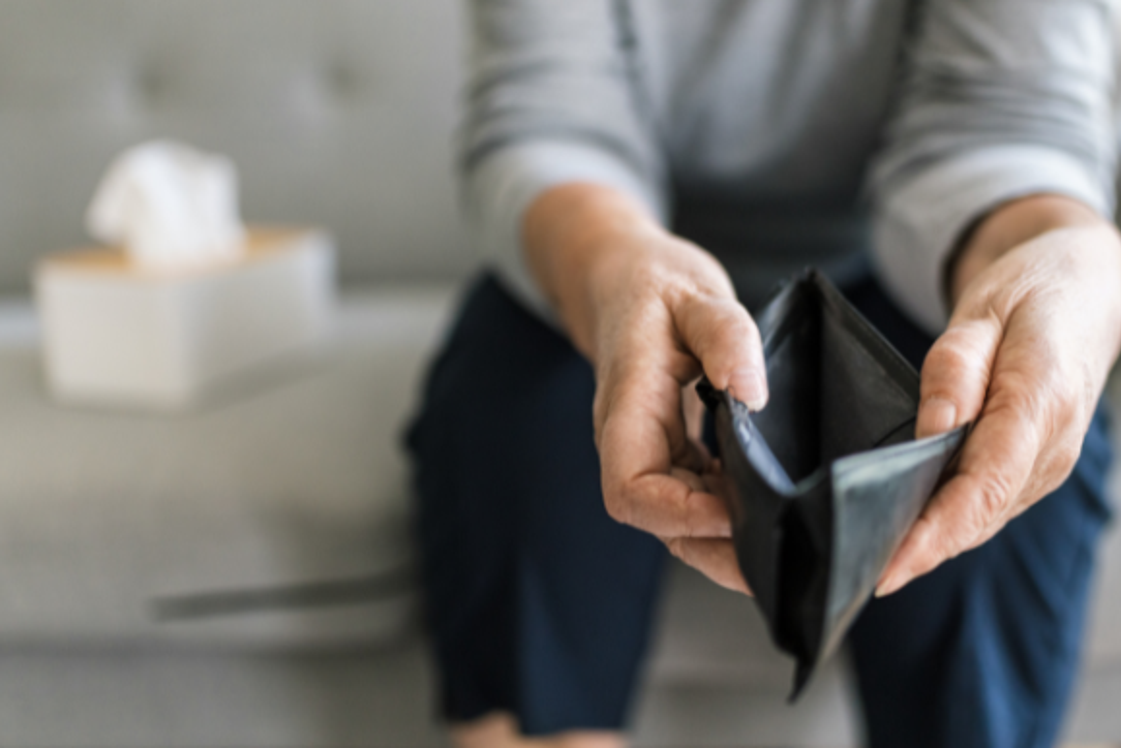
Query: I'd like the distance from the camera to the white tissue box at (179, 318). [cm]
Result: 93.1 centimetres
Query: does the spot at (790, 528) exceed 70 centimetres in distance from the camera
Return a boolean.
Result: false
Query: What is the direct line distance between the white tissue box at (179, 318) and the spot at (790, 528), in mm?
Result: 682 millimetres
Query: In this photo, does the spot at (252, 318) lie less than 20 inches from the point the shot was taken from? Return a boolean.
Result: false
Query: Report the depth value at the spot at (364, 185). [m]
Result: 1.293 metres
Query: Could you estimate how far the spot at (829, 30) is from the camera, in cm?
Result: 80.6 centimetres
